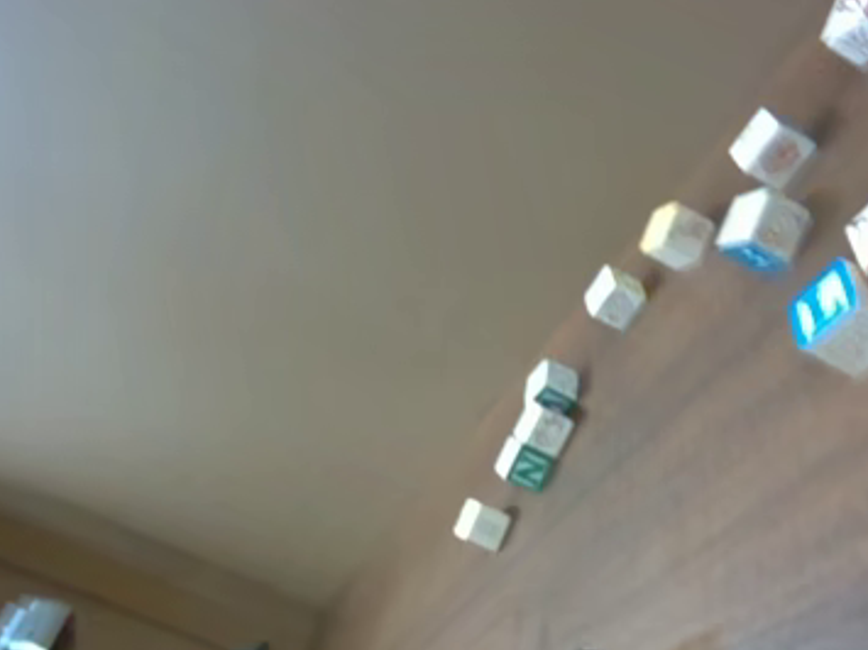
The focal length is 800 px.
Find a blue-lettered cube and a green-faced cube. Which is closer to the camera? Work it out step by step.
Blue-lettered cube: at (759, 235), depth ≈ 40.6 cm
Green-faced cube: at (526, 467), depth ≈ 58.9 cm
Comparison: 40.6 < 58.9
Closer: blue-lettered cube
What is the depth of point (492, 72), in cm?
56.5
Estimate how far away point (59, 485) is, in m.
1.045
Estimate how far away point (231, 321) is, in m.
0.782
